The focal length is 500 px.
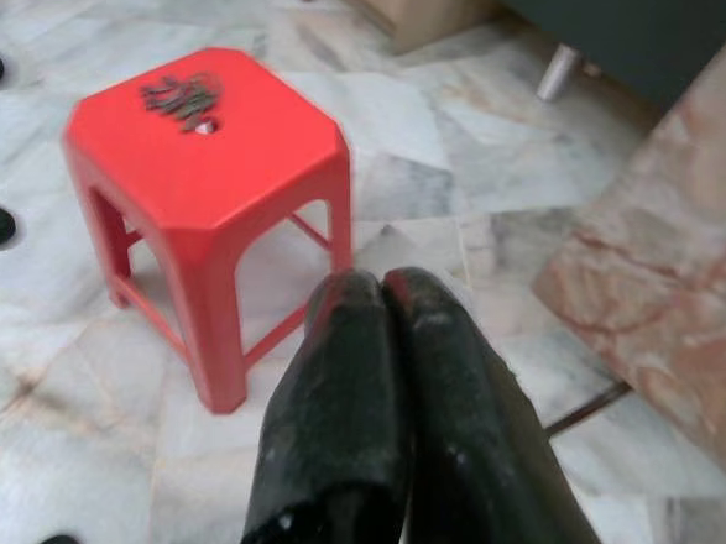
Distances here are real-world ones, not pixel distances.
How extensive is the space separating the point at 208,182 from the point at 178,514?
1.710ft

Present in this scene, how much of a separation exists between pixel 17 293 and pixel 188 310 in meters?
0.508

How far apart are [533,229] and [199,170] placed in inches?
32.80

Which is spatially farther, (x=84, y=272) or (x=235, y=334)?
(x=84, y=272)

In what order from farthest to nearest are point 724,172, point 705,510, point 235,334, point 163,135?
point 705,510, point 235,334, point 163,135, point 724,172

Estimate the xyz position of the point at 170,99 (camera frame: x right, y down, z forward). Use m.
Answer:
(-0.240, -0.215, 0.607)

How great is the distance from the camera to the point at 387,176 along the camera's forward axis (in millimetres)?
1176

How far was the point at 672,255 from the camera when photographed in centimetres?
57.8

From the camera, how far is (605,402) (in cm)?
78.5

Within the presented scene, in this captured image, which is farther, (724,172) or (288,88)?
(288,88)

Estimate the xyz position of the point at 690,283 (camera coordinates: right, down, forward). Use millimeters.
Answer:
(388, 14, 577)

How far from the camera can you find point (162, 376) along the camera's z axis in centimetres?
85.7

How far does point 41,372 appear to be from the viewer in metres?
0.835

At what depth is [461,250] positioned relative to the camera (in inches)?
42.85

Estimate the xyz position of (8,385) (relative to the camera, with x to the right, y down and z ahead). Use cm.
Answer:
(-59.0, 18.8, 81.8)

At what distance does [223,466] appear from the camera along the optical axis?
793mm

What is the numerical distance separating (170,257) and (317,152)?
0.211 m

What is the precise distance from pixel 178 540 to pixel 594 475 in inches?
27.20

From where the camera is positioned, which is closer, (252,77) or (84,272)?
(252,77)

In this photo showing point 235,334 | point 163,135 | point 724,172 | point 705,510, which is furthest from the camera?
point 705,510

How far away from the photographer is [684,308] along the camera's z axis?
0.596m

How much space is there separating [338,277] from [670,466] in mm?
1039

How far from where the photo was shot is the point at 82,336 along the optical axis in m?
0.875
